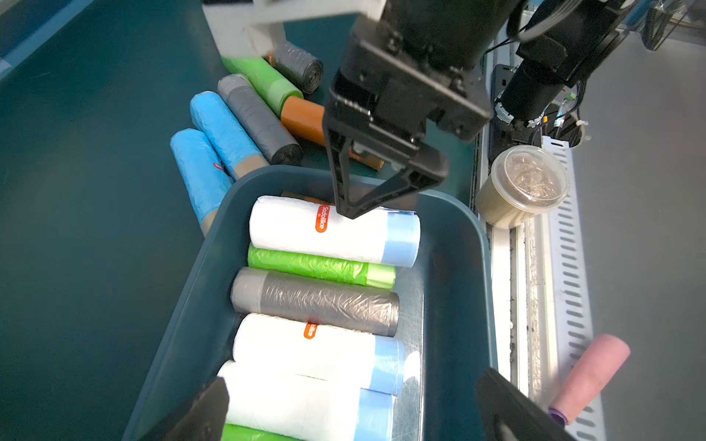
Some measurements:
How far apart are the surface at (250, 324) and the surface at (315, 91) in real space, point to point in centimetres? roughly 33.2 cm
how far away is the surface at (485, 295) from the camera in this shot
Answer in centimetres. roughly 20.7 cm
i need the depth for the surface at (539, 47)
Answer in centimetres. roughly 28.1 cm
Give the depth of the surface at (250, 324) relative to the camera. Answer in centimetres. roughly 21.9 cm
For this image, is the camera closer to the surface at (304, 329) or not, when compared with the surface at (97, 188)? yes
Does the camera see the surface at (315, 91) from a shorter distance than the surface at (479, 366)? no
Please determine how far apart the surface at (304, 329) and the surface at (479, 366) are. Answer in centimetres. roughly 14.7 cm
